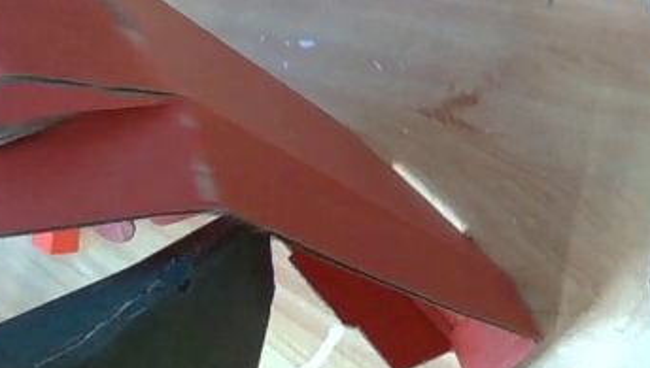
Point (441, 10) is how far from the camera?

Estimated at 24.0 cm.

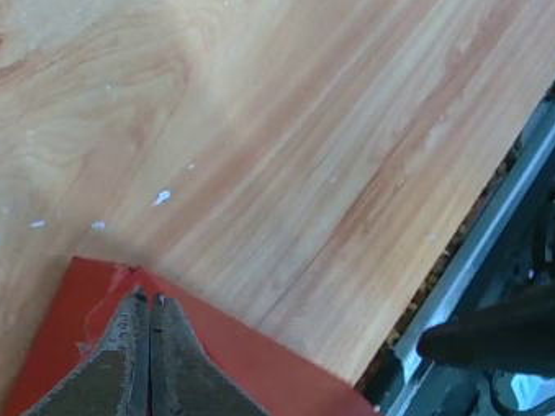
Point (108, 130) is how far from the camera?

Estimated at 20.8 cm.

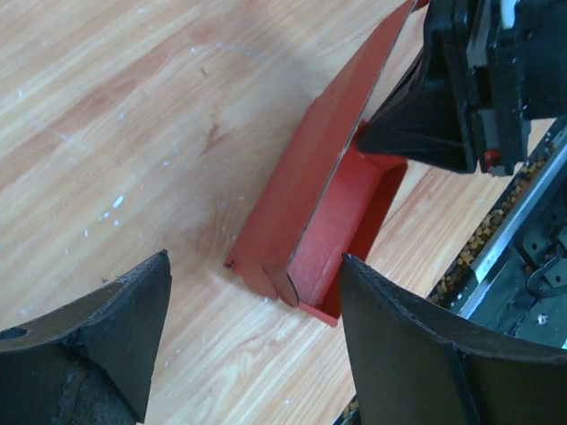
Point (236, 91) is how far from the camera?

Estimated at 27.0 cm.

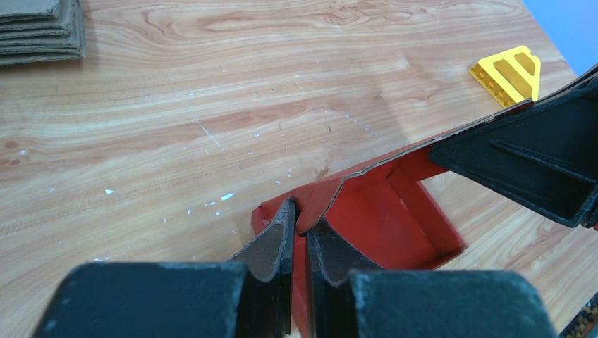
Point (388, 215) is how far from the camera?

Estimated at 23.9 cm.

